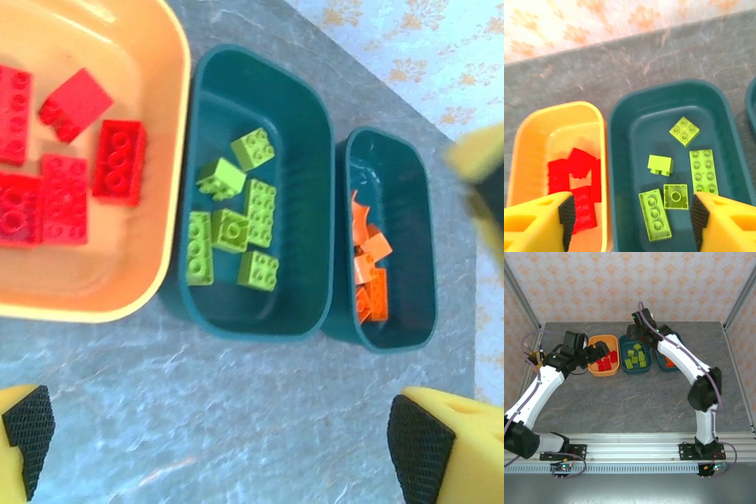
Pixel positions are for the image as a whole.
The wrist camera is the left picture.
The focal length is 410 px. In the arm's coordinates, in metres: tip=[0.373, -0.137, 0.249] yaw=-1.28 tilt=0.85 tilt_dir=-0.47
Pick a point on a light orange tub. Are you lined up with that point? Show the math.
Light orange tub: pixel (166, 73)
Spot straight below the gripper: (8, 340)
Gap right in the picture ≈ 0.096 m
Gap up in the picture ≈ 0.206 m
Picture right, in the arm's axes = (cos(yaw), sin(yaw)) = (cos(-1.28), sin(-1.28)) = (0.287, -0.958)
Picture up, in the arm's axes = (-sin(yaw), cos(yaw)) = (0.958, 0.287)
Move = gap right × picture right + gap up × picture up = 0.096 × (0.287, -0.958) + 0.206 × (0.958, 0.287) = (0.225, -0.033) m
Goal = tip + move = (0.373, -0.137) + (0.225, -0.033) = (0.598, -0.170) m
Length of the move = √(0.225² + (-0.033)²) = 0.227 m
Lined up (within 0.02 m)? 0.227 ≥ 0.02, so no
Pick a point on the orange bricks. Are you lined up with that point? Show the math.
Orange bricks: pixel (370, 268)
Spot straight below the gripper: (8, 340)
Gap right in the picture ≈ 0.372 m
Gap up in the picture ≈ 0.063 m
Picture right, in the arm's axes = (cos(yaw), sin(yaw)) = (cos(-1.28), sin(-1.28)) = (0.287, -0.958)
Picture up, in the arm's axes = (-sin(yaw), cos(yaw)) = (0.958, 0.287)
Move = gap right × picture right + gap up × picture up = 0.372 × (0.287, -0.958) + 0.063 × (0.958, 0.287) = (0.167, -0.338) m
Goal = tip + move = (0.373, -0.137) + (0.167, -0.338) = (0.540, -0.475) m
Length of the move = √(0.167² + (-0.338)²) = 0.377 m
Lined up (within 0.02 m)? 0.377 ≥ 0.02, so no
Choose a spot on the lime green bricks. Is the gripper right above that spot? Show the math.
Lime green bricks: pixel (236, 226)
Spot straight below the gripper: (8, 340)
Gap right in the picture ≈ 0.181 m
Gap up in the picture ≈ 0.094 m
Picture right, in the arm's axes = (cos(yaw), sin(yaw)) = (cos(-1.28), sin(-1.28)) = (0.287, -0.958)
Picture up, in the arm's axes = (-sin(yaw), cos(yaw)) = (0.958, 0.287)
Move = gap right × picture right + gap up × picture up = 0.181 × (0.287, -0.958) + 0.094 × (0.958, 0.287) = (0.142, -0.146) m
Goal = tip + move = (0.373, -0.137) + (0.142, -0.146) = (0.515, -0.283) m
Length of the move = √(0.142² + (-0.146)²) = 0.204 m
Lined up (within 0.02 m)? 0.204 ≥ 0.02, so no
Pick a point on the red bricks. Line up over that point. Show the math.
Red bricks: pixel (46, 159)
Spot straight below the gripper: (8, 340)
Gap right in the picture ≈ 0.014 m
Gap up in the picture ≈ 0.125 m
Picture right, in the arm's axes = (cos(yaw), sin(yaw)) = (cos(-1.28), sin(-1.28)) = (0.287, -0.958)
Picture up, in the arm's axes = (-sin(yaw), cos(yaw)) = (0.958, 0.287)
Move = gap right × picture right + gap up × picture up = 0.014 × (0.287, -0.958) + 0.125 × (0.958, 0.287) = (0.124, 0.022) m
Goal = tip + move = (0.373, -0.137) + (0.124, 0.022) = (0.497, -0.115) m
Length of the move = √(0.124² + 0.022²) = 0.126 m
Lined up already (within 0.02 m)? 0.126 ≥ 0.02, so no
